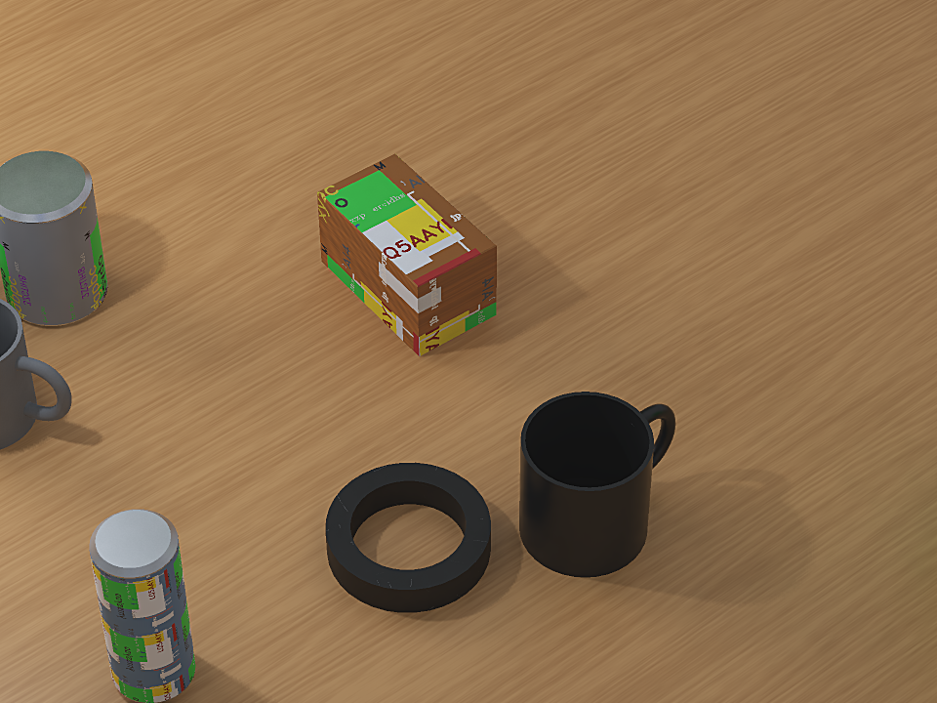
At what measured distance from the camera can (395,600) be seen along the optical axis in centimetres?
159.8

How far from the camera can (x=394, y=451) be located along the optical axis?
1.70 meters

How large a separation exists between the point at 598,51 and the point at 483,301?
322 millimetres

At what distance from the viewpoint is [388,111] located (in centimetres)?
195.0

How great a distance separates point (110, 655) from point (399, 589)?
7.44 inches

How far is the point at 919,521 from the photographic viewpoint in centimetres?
165.8

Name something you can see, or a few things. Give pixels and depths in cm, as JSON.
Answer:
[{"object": "mug", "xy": [589, 458], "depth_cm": 166.5}, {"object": "can", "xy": [50, 239], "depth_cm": 172.2}]

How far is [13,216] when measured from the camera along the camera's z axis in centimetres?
171.0

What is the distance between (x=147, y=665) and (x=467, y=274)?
38.4 centimetres

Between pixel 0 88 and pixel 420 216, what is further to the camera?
pixel 0 88

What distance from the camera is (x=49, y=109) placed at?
6.409ft

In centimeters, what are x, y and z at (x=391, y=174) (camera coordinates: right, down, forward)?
(-5.6, -12.8, 179.4)

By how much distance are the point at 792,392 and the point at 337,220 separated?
34.6 centimetres

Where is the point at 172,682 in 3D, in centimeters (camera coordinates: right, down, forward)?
(-18.5, 20.7, 154.4)

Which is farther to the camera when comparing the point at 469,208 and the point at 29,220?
the point at 469,208

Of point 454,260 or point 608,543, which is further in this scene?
point 454,260

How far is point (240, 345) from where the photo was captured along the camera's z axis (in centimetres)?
177.4

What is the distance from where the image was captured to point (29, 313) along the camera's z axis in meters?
1.78
